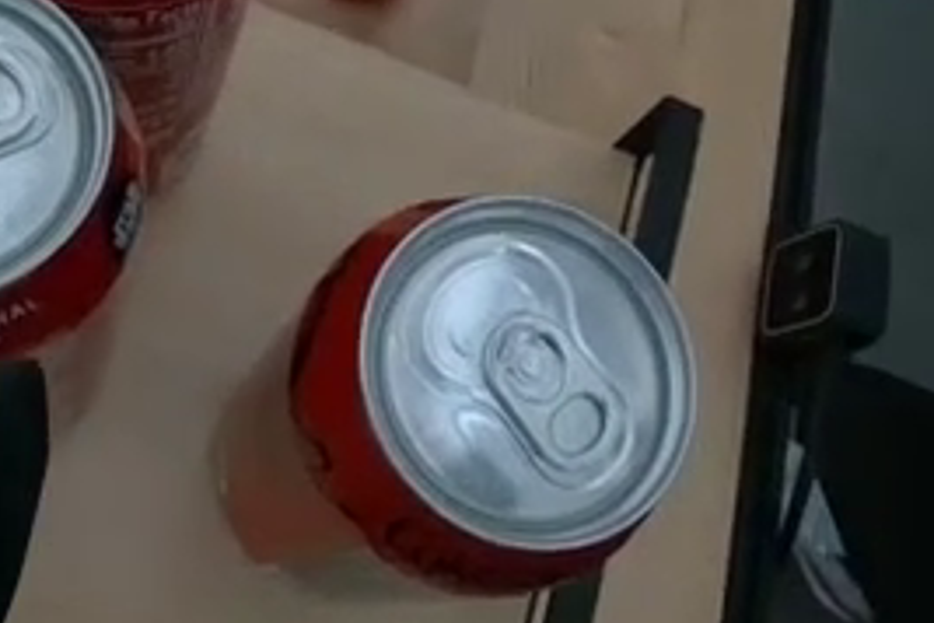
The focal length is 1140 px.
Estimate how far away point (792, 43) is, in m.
0.549
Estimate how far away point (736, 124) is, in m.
0.524
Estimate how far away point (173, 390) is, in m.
0.279
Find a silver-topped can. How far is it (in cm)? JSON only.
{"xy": [453, 446], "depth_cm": 16.4}
